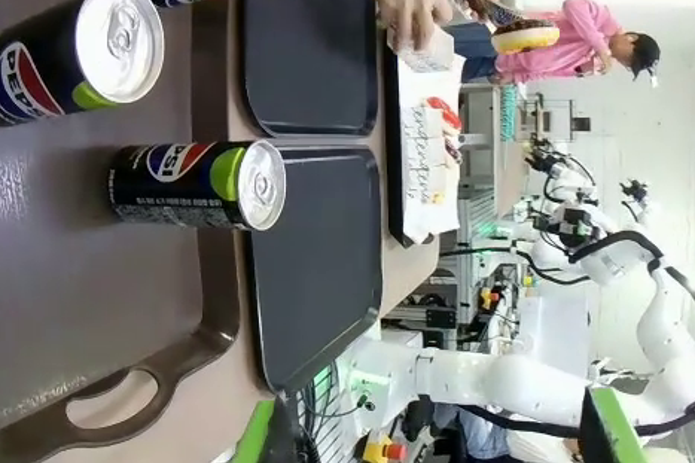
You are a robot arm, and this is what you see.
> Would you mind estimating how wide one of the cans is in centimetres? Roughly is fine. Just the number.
5
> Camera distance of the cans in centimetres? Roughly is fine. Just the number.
28
